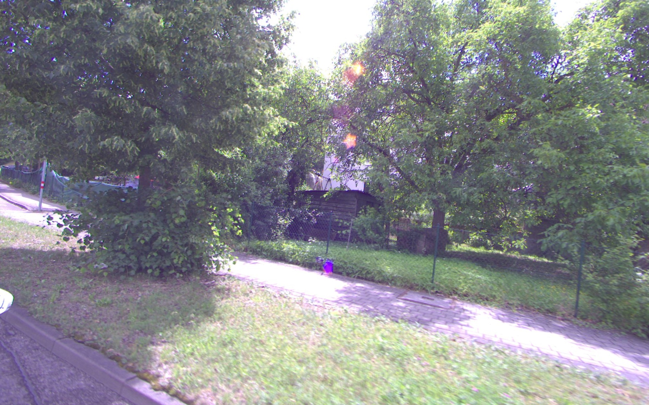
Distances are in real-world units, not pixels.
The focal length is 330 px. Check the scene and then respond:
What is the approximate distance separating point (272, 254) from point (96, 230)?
4204 mm

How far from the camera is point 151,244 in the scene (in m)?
4.96

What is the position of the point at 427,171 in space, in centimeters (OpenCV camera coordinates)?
(289, -111, 953)

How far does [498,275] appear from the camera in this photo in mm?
8295

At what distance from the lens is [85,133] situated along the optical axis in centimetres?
425

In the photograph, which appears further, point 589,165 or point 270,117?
point 589,165

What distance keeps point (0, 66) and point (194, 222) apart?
3.00m

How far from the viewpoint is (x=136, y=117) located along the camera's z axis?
4398mm

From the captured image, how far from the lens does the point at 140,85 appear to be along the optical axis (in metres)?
4.34

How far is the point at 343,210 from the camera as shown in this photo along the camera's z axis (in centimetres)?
1522

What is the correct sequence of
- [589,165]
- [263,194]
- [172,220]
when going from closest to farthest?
1. [172,220]
2. [589,165]
3. [263,194]

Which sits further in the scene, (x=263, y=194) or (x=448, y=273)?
(x=263, y=194)

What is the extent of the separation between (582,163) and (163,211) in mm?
9013

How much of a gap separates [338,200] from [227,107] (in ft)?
34.8

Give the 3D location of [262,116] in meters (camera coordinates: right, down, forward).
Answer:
(-1.00, -1.44, 5.23)

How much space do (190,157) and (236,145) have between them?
913 mm

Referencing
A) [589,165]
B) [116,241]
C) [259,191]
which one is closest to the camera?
[116,241]

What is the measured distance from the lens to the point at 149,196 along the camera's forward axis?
5.23 meters

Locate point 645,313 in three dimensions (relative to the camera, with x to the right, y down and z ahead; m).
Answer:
(5.02, 1.54, 5.24)

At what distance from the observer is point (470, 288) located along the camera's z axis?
20.9 feet

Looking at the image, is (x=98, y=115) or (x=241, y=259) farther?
(x=241, y=259)

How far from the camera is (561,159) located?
25.9 feet

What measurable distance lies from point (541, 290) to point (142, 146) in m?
7.91
